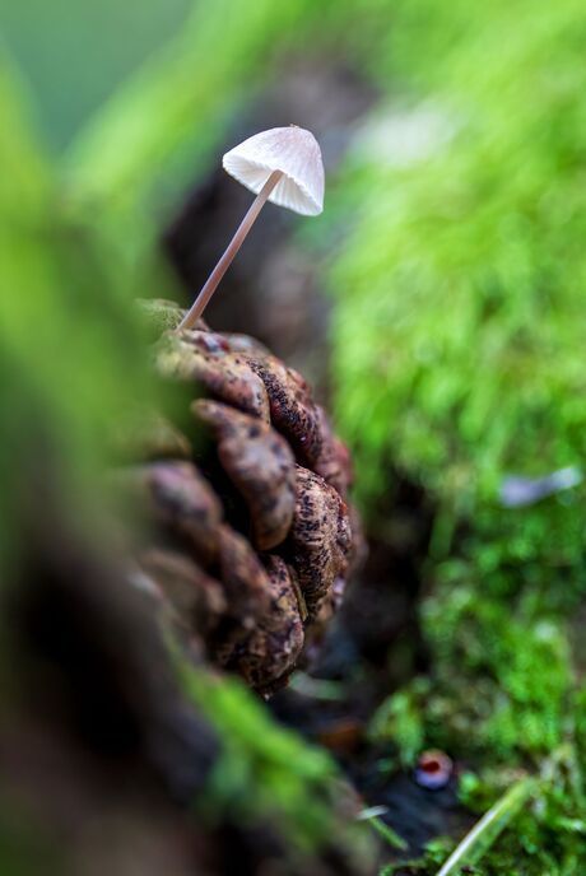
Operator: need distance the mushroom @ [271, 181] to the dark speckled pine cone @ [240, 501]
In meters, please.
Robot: Roughly 0.042 meters
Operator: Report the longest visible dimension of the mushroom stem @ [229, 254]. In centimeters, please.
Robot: Roughly 2.2 centimeters
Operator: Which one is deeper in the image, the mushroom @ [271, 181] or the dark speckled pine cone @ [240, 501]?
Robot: The mushroom
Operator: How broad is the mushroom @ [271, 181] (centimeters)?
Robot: Roughly 1.3 centimeters
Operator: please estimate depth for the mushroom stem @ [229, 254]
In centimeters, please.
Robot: Roughly 13.7 centimeters
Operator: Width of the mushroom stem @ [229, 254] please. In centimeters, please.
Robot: Roughly 0.1 centimeters
